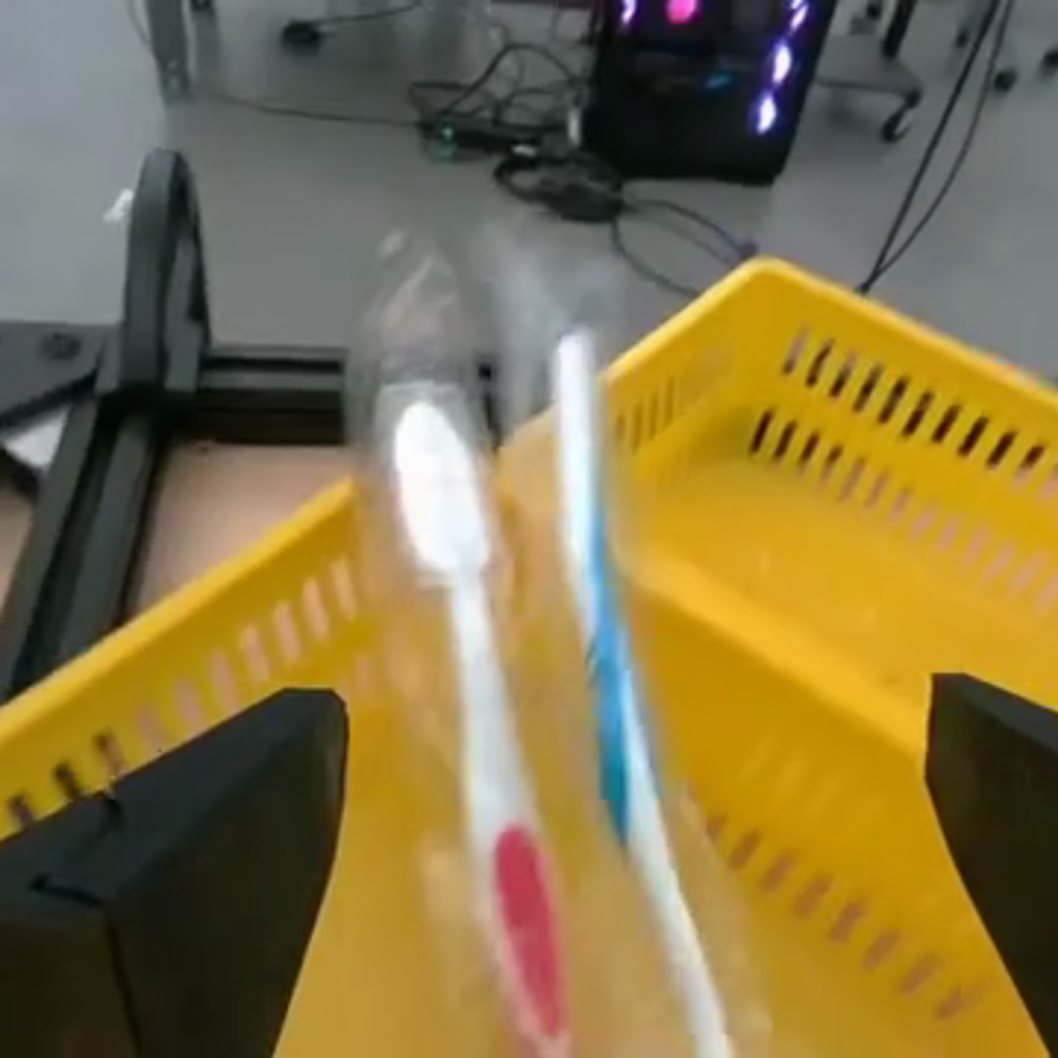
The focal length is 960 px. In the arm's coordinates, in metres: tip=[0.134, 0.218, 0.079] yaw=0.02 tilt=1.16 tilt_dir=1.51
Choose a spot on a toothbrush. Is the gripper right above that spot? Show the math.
Toothbrush: at (627, 762)
Where the gripper would land: (564, 875)
Error right in the image: about 0.006 m
Error up in the image: about 0.011 m
Image right, in the arm's axes = (cos(yaw), sin(yaw)) = (cos(0.02), sin(0.02)) = (1.000, 0.020)
Image up, in the arm's axes = (-sin(yaw), cos(yaw)) = (-0.020, 1.000)
Move = error right * image right + error up * image up = 0.006 * (1.000, 0.020) + 0.011 * (-0.020, 1.000) = (0.006, 0.011) m
Target = tip + move = (0.134, 0.218) + (0.006, 0.011) = (0.140, 0.229) m
Length of the move = sqrt(0.006^2 + 0.011^2) = 0.013 m
Lined up (within 0.02 m)? 0.013 < 0.02, so yes
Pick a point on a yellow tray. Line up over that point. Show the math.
Yellow tray: at (906, 518)
Where the gripper would land: (564, 875)
Error right in the image: about 0.097 m
Error up in the image: about 0.119 m
Image right, in the arm's axes = (cos(yaw), sin(yaw)) = (cos(0.02), sin(0.02)) = (1.000, 0.020)
Image up, in the arm's axes = (-sin(yaw), cos(yaw)) = (-0.020, 1.000)
Move = error right * image right + error up * image up = 0.097 * (1.000, 0.020) + 0.119 * (-0.020, 1.000) = (0.095, 0.121) m
Target = tip + move = (0.134, 0.218) + (0.095, 0.121) = (0.229, 0.339) m
Length of the move = sqrt(0.095^2 + 0.121^2) = 0.154 m
Lined up before moving (within 0.02 m)? 0.154 >= 0.02, so no
